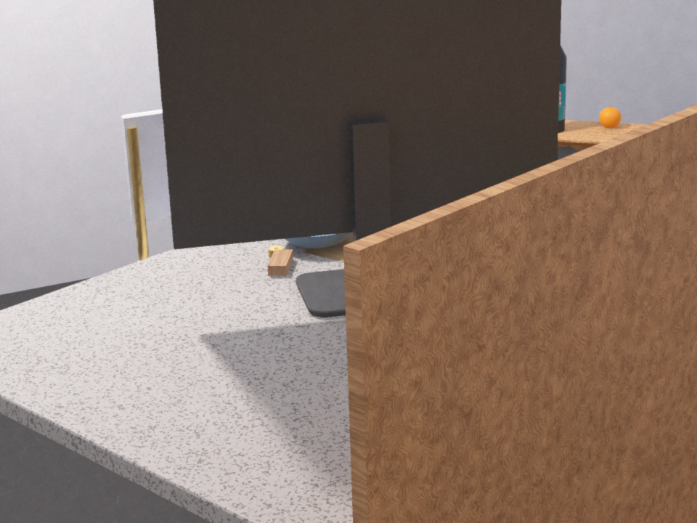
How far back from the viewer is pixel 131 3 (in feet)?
14.51

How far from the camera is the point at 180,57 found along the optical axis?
1.90m

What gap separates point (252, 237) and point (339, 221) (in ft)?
0.45

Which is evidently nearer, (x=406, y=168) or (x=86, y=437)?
(x=86, y=437)

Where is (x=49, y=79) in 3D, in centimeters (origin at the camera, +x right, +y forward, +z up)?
(-98.6, 438.4, 60.0)

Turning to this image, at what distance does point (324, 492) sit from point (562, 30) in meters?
3.95

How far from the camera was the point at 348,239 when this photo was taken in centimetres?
232.2

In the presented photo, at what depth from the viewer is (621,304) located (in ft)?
5.25

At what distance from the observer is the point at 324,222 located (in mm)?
2033

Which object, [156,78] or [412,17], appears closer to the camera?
[412,17]

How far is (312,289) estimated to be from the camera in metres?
2.08

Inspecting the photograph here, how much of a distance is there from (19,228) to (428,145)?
2.77 metres

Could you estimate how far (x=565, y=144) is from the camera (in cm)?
431.3

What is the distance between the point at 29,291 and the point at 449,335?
3426 millimetres

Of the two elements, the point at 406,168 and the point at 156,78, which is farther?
the point at 156,78

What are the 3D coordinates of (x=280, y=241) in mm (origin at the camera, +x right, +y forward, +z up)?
(-119, 2324, 35)

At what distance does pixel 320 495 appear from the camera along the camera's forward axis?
4.992 ft
